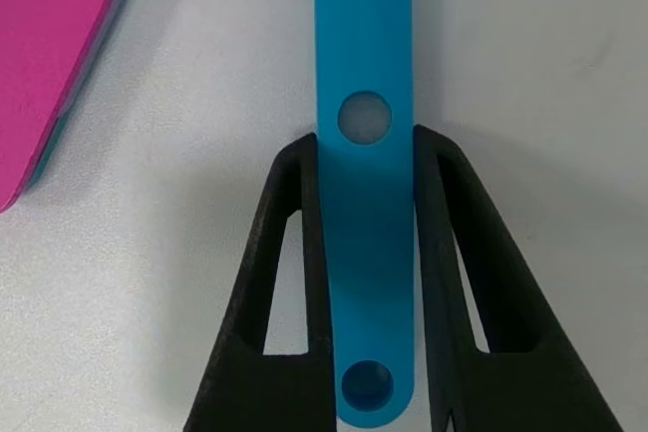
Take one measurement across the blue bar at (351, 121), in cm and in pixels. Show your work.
Real span ≈ 1.7 cm
Endpoints: (317, 122), (413, 121)
Apparent span = √((413 − 317)² + (122 − 121)²) = 96 px
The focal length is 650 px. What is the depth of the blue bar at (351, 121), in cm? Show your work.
Depth = focal length × real span / apparent span = 650 × 1.7 / 96 = 11.5 cm
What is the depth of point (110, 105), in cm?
12.8
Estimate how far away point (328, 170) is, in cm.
11.9
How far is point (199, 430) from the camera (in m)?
0.08
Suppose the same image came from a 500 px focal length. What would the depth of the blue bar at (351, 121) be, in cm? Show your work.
Depth = focal length × real span / apparent span = 500 × 1.7 / 96 = 8.9 cm
